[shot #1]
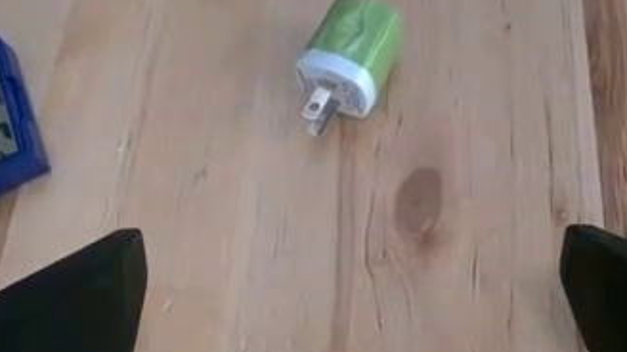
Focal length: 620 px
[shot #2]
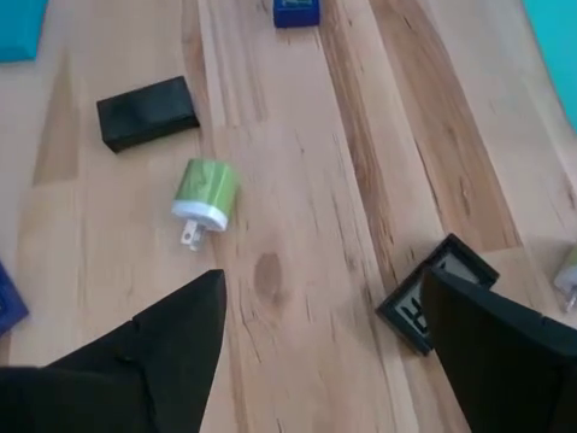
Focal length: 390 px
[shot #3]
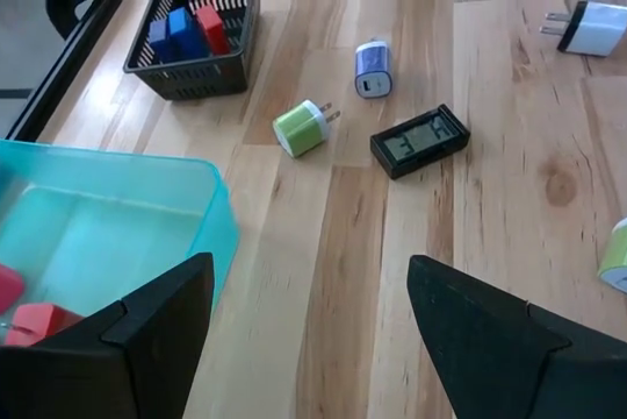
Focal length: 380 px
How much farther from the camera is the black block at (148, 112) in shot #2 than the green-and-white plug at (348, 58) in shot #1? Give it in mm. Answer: 38 millimetres
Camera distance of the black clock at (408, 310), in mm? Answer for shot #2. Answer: 211 millimetres
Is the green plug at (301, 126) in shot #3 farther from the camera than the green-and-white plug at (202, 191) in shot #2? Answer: yes
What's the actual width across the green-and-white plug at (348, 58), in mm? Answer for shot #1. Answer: 32 millimetres
